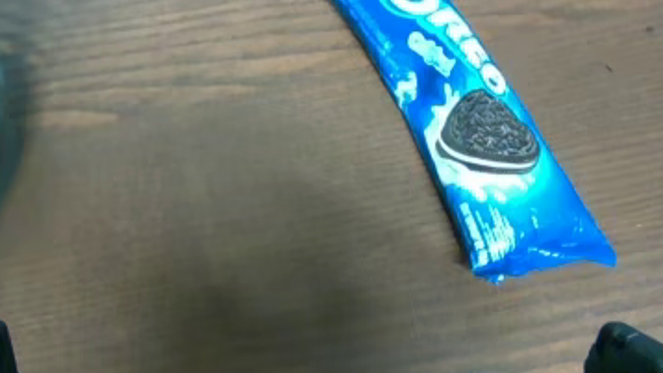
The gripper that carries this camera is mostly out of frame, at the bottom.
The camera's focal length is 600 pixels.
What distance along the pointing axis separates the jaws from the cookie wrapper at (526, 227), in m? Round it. The cookie wrapper at (526, 227) lies ahead of the gripper tips, along the gripper axis, by 0.13 metres.
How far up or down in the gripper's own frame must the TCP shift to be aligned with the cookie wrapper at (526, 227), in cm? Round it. The up/down offset of the cookie wrapper at (526, 227) from the tool axis, in the tool frame, is 7 centimetres down.
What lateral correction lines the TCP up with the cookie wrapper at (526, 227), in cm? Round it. The lateral shift required before the jaws line up with the cookie wrapper at (526, 227) is 9 centimetres right.
